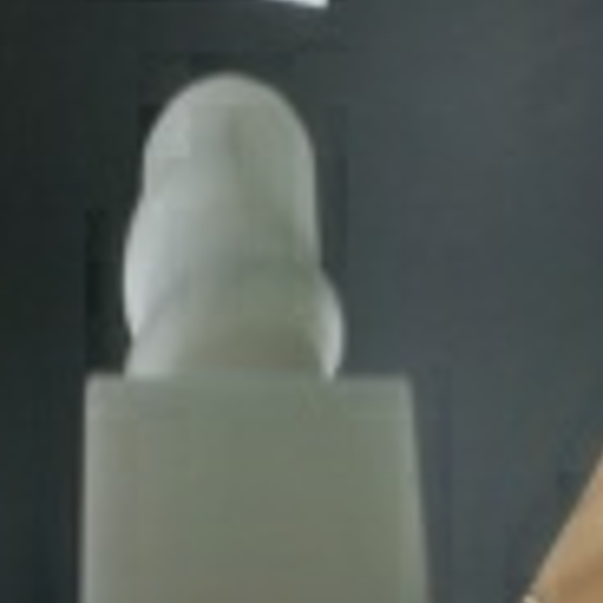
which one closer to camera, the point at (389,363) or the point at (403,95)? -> The point at (403,95)
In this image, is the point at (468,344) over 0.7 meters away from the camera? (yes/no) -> No
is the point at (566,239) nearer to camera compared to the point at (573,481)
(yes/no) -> Yes
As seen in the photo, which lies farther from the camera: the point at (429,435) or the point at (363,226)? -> The point at (429,435)
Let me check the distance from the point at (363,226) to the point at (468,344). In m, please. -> 0.051 meters
